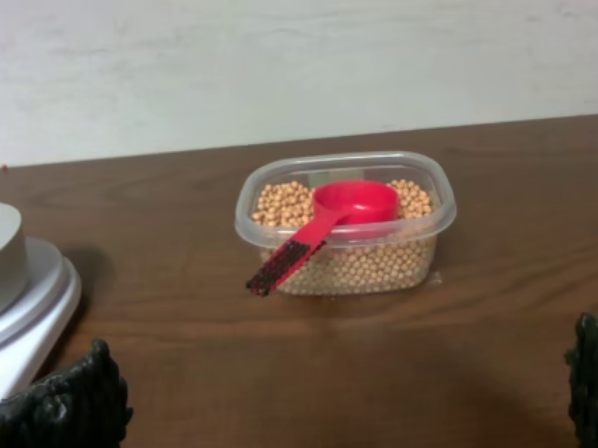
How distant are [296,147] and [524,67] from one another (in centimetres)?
31.2

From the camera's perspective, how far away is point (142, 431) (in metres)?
0.279

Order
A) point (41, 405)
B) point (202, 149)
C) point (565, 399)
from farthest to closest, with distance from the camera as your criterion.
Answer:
point (202, 149), point (565, 399), point (41, 405)

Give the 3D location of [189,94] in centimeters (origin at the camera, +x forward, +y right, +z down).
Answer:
(58.8, -13.7, -16.6)

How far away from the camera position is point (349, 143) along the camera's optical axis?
0.591 m

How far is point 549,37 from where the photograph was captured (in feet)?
1.762

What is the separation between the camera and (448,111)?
59.0 cm

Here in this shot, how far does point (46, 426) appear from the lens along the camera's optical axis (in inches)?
3.13

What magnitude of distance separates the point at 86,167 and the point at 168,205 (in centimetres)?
18.9

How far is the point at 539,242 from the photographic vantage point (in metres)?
0.377

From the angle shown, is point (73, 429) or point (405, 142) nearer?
point (73, 429)

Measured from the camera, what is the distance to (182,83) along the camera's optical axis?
0.580 meters

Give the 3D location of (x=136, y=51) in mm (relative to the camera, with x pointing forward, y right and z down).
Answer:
(561, -195, -210)

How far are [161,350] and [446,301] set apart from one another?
8.23 inches

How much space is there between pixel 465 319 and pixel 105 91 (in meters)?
0.510

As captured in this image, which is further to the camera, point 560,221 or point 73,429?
point 560,221

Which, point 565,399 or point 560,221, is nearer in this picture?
point 565,399

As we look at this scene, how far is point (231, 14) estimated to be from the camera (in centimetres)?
53.5

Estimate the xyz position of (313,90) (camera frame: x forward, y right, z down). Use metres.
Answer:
(0.580, 0.019, -0.172)

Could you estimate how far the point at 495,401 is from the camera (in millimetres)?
261

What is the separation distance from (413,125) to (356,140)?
0.270 ft

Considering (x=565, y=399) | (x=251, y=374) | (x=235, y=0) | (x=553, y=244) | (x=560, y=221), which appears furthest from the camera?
(x=235, y=0)

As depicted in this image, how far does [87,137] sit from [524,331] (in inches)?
22.53
